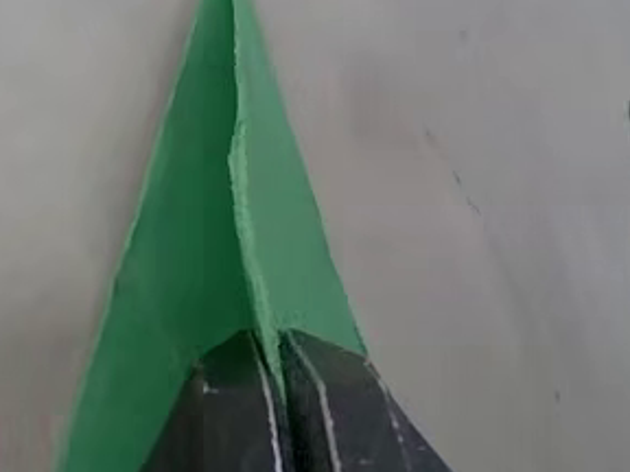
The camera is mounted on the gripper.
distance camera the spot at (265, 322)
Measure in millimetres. Approximately 112 mm.
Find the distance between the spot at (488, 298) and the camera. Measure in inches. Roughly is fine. About 7 in.
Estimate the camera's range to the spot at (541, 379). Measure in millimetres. I'd estimate 191 mm.
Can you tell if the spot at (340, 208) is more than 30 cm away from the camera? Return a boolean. False
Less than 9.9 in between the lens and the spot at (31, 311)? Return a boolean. True
